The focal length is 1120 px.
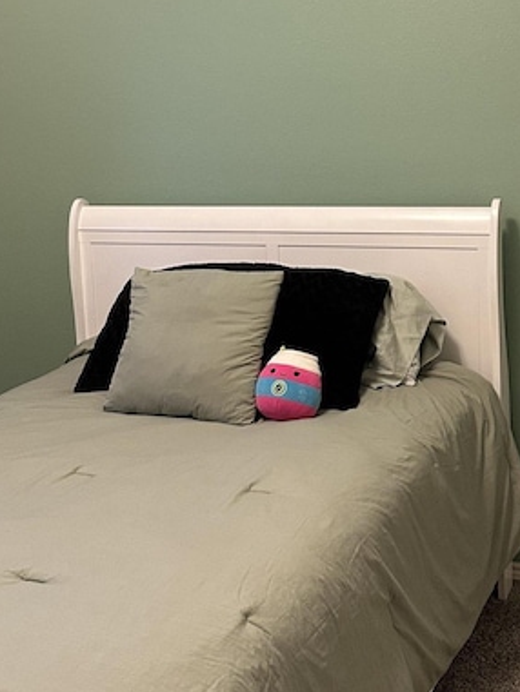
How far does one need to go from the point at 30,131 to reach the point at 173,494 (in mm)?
1840

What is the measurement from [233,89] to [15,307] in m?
1.12

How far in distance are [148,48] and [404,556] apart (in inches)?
74.6

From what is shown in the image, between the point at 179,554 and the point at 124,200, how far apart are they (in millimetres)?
1826

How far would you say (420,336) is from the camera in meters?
2.96

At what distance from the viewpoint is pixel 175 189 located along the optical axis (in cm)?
355

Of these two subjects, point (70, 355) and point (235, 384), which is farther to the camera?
point (70, 355)

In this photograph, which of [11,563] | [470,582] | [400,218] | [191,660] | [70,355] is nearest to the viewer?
[191,660]

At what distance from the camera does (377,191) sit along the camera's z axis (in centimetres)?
326

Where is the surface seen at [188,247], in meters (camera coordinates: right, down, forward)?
(-0.22, -0.30, 3.46)

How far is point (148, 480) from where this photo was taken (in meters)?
2.41

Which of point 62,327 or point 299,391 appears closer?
point 299,391

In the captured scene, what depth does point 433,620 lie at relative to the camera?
7.88 ft

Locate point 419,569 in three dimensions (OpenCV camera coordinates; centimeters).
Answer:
(33, 46, 240)

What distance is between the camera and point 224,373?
9.24 ft

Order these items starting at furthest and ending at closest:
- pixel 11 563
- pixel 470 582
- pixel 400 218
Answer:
1. pixel 400 218
2. pixel 470 582
3. pixel 11 563

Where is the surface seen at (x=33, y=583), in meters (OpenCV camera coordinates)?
(-0.37, 0.39, 1.97)

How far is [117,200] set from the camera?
12.0ft

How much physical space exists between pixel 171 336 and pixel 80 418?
300 mm

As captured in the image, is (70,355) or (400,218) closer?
(400,218)

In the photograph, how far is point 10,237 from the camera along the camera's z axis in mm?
3859

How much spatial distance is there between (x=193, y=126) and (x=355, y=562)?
5.81 feet

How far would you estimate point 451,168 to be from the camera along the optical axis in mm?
3149
